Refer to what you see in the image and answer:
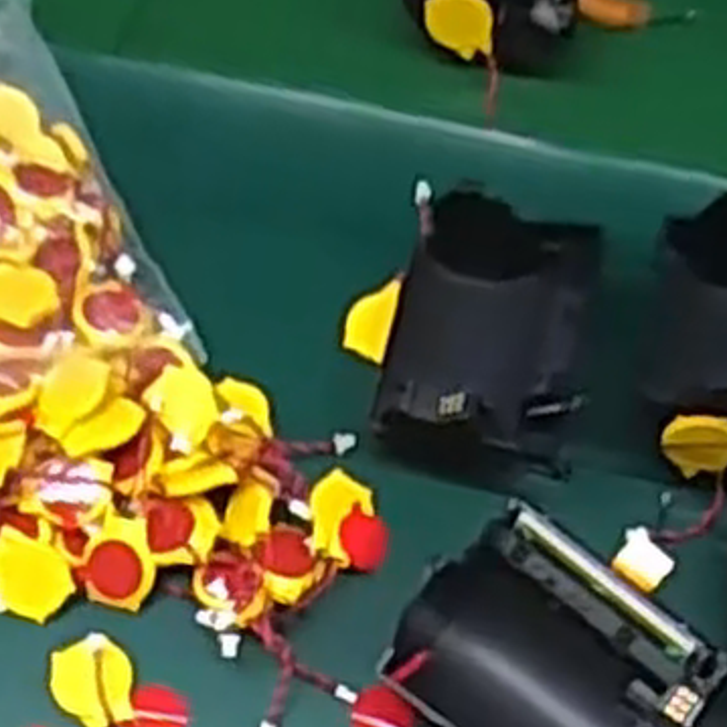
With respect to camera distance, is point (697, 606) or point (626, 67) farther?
point (626, 67)

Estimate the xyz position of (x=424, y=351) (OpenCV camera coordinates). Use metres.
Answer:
(0.017, -0.003, 0.409)

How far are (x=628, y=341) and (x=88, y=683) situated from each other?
0.168m

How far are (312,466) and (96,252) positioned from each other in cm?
8.8

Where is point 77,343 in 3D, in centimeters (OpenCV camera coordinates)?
(-7.7, -0.5, 41.0)

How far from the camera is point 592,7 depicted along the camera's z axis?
49.3cm

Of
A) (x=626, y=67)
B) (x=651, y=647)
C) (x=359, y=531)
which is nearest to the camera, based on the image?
(x=651, y=647)

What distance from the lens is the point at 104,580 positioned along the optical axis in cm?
38.3

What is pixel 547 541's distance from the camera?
0.361 metres

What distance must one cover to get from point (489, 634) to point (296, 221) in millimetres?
148

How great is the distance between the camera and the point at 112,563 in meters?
0.383

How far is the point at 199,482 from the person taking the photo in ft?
1.289

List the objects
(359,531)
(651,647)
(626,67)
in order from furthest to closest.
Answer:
(626,67) > (359,531) > (651,647)

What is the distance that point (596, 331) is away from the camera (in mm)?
402

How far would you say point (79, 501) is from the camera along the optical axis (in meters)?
0.392

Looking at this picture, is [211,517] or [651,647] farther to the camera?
[211,517]

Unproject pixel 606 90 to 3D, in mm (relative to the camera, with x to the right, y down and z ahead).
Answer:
(79, -87, 492)

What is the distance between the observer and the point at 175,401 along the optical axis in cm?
40.1

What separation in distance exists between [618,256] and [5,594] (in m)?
0.186

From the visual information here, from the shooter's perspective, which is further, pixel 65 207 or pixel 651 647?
pixel 65 207

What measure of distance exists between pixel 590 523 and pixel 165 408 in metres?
0.117

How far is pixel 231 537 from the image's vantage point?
388 millimetres

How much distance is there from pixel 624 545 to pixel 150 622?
0.125 m
